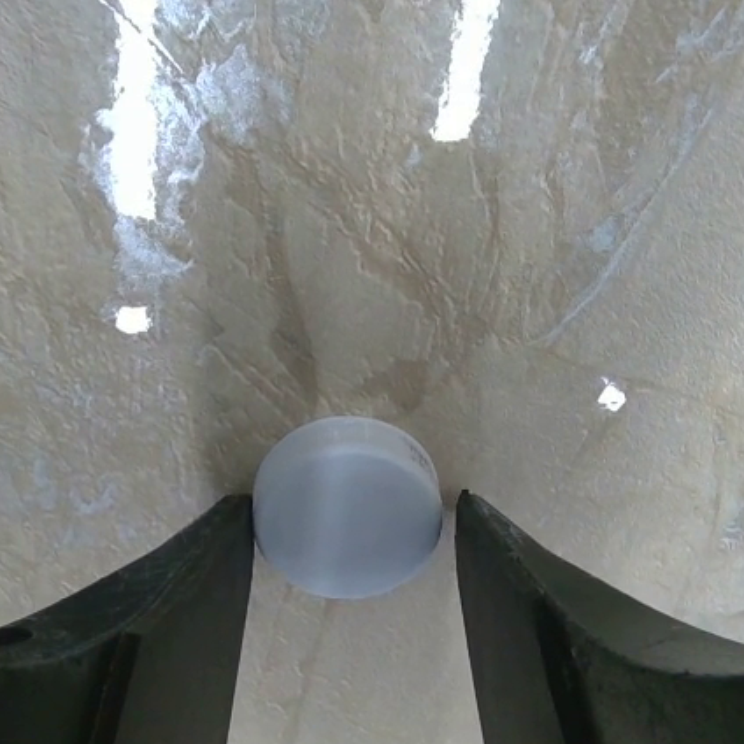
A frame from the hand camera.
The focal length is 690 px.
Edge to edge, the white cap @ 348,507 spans 4 centimeters.
